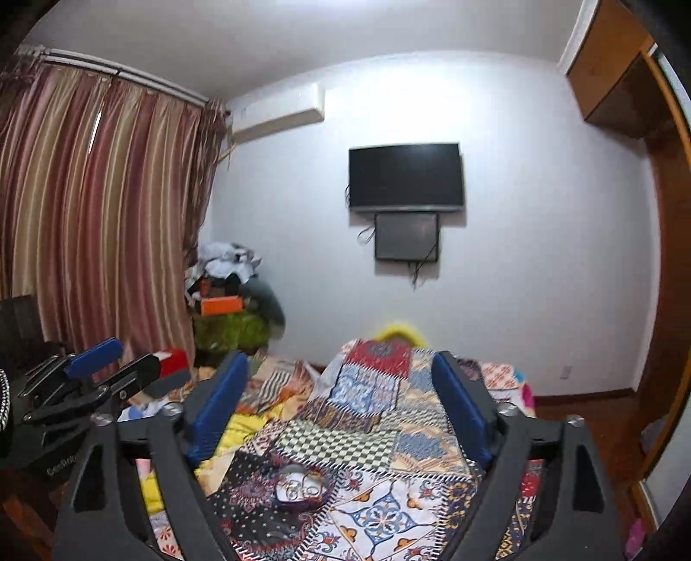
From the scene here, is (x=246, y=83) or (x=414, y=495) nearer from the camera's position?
(x=414, y=495)

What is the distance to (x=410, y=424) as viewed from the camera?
0.621 metres

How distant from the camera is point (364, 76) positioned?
157.3 cm

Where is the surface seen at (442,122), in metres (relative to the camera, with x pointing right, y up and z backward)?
(0.705, 1.080, -1.431)

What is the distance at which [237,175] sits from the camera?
2.084 m

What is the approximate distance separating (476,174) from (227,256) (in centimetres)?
177.0

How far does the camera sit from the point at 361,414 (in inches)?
29.20

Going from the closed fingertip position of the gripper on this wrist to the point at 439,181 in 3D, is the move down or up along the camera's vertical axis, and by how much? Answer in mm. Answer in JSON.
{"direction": "up", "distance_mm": 665}

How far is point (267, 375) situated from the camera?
4.064 feet

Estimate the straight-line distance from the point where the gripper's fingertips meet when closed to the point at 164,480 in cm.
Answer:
9.7

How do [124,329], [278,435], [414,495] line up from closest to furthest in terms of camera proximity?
[414,495] < [278,435] < [124,329]

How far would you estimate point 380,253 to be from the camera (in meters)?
1.630

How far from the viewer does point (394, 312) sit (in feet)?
5.609

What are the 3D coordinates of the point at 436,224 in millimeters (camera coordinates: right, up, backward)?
(594, 363, -1478)

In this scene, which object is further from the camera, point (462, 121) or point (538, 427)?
point (462, 121)

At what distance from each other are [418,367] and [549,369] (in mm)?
1246

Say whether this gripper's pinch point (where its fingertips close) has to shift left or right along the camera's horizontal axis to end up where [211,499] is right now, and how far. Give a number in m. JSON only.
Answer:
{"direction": "left", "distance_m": 0.229}

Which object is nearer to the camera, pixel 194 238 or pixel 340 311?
pixel 340 311

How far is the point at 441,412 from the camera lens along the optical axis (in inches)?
28.45

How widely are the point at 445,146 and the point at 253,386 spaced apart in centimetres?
173.3

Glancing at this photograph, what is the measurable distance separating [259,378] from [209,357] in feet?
2.631

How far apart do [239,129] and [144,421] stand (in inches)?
94.27

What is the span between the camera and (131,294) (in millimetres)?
1453

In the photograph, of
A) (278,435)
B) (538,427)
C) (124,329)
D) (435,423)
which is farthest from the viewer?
(124,329)

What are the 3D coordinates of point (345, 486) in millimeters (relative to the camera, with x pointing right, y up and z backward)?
(16, -376, -397)

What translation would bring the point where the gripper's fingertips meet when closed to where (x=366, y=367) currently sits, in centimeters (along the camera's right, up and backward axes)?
(10.7, -25.6, -79.4)

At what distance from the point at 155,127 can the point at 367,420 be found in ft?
7.778
